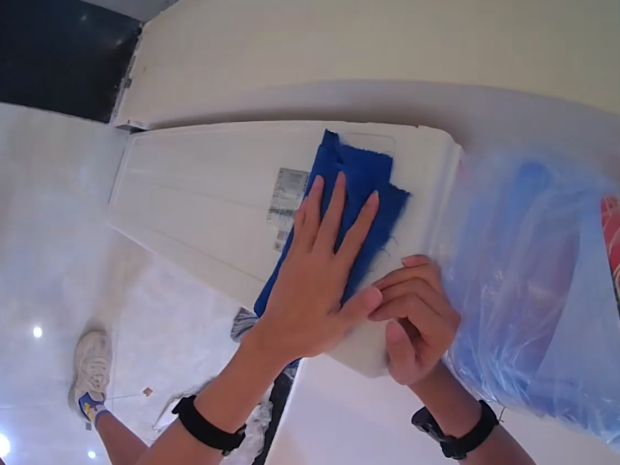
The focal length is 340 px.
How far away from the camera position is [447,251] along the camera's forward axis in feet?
0.96

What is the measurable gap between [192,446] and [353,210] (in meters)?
0.27

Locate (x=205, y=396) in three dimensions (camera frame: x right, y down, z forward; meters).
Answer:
(-0.098, 0.157, 0.289)

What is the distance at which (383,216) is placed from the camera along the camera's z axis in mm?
307

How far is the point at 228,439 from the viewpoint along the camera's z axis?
0.899 feet

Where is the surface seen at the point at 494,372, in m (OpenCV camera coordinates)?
(0.166, 0.114, 0.247)

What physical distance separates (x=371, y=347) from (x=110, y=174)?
2.472 feet

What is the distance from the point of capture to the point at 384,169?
1.024ft

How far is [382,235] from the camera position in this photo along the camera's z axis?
303mm

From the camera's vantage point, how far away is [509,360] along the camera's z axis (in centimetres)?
23.7

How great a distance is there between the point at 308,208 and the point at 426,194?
0.384ft

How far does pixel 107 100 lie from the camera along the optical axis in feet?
2.20

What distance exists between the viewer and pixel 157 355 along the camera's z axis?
0.95 m

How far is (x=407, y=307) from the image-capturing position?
10.16 inches

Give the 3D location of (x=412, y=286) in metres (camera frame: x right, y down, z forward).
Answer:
(0.086, 0.043, 0.271)

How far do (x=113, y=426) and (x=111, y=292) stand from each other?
1.193 feet
